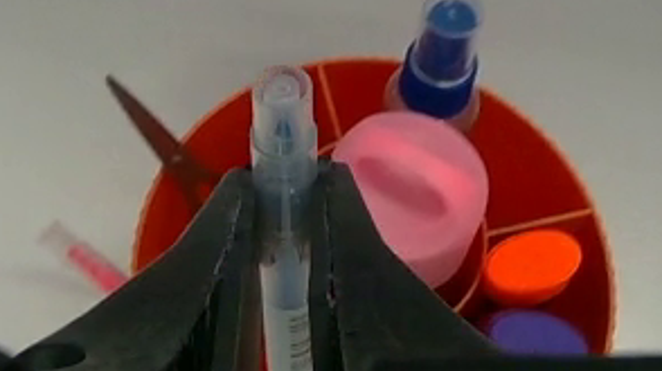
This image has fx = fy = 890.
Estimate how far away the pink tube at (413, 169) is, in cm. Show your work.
Real size ≈ 4.2 cm
Endpoints: (379, 114), (467, 255)
Apparent size = √((467 − 379)² + (255 − 114)²) = 166 px
Depth = focal length × real size ÷ apparent size = 890 × 4.2 ÷ 166 = 22.5 cm
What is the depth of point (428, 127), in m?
0.23
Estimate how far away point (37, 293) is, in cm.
35.7
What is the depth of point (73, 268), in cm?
36.4
